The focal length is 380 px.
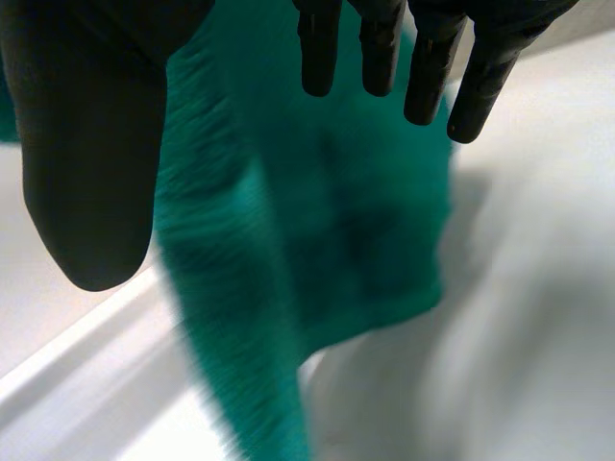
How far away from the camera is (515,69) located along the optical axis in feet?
1.974

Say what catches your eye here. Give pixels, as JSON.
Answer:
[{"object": "towel", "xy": [356, 221]}]

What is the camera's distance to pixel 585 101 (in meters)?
0.404

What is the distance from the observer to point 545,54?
589 mm

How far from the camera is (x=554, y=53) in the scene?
57.2cm

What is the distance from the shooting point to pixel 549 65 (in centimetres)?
54.0
